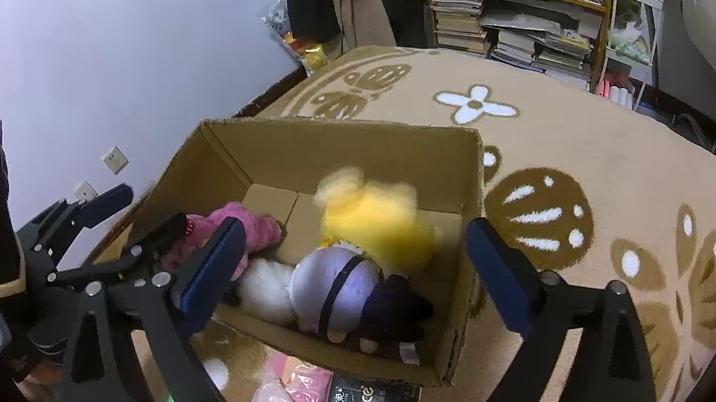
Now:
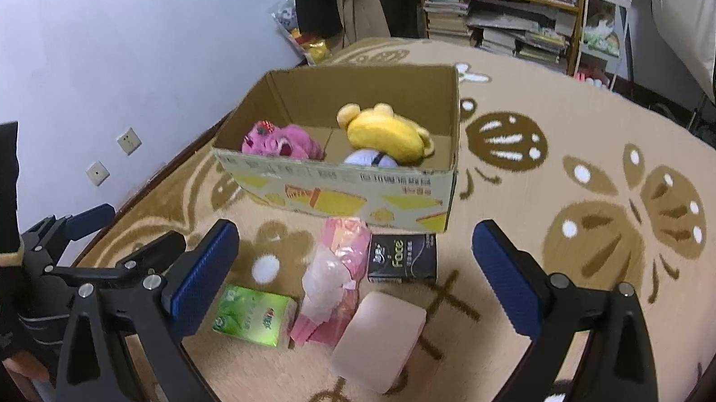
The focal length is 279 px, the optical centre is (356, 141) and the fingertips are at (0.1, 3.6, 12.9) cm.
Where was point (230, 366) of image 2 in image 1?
out of view
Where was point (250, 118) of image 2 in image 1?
[180, 193]
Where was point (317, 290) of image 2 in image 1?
out of view
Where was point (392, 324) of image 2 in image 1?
out of view
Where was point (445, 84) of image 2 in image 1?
[459, 155]
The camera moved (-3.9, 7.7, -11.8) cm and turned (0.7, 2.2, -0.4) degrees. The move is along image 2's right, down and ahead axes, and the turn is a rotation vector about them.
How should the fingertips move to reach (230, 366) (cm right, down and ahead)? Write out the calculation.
Match in image 1: out of view, so can't triangulate
Depth by eye ≈ 18.9 cm
Right of the camera ≈ -12.5 cm
Down from the camera ≈ 22.4 cm
Offset = (right, down, depth) - fingertips = (-12.5, 22.4, 18.9) - (0.1, 3.6, 12.9) = (-12.6, 18.8, 6.0) cm
Is that point where the fingertips would close? no
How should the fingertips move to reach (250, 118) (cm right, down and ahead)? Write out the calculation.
Match in image 1: (180, 193)
Lens distortion: too large to triangulate
Depth by eye ≈ 32.9 cm
Right of the camera ≈ -13.1 cm
Down from the camera ≈ -3.0 cm
Offset = (right, down, depth) - fingertips = (-13.1, -3.0, 32.9) - (0.1, 3.6, 12.9) = (-13.2, -6.6, 20.0) cm
Is that point where the fingertips would close? no
